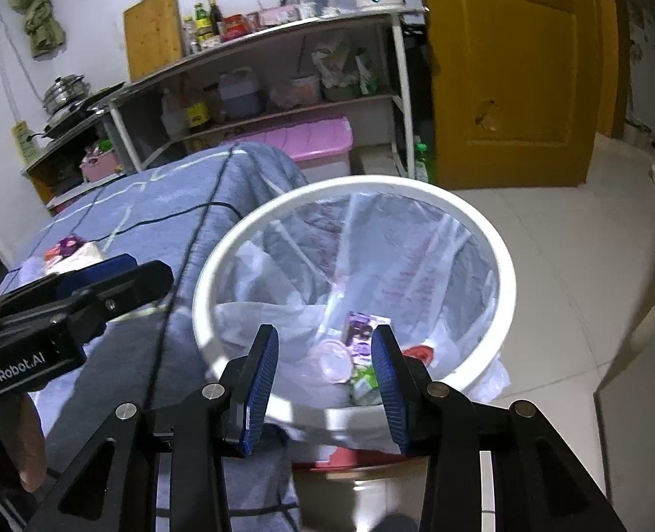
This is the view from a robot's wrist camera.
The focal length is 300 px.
Let me check the distance from the point at [274, 407] to the point at [101, 345]. (Unit: mm) A rough figure will do. Tell me briefly. Answer: Roughly 174 millimetres.
Give me the depth of the point at [274, 407]. (Unit: mm) A rough figure will do. Tell me briefly. Answer: Roughly 150 millimetres from the viewpoint.
What's the depth to the point at [101, 345] in mm? A rough figure will do. Tell me briefly. Answer: 198 millimetres or so.
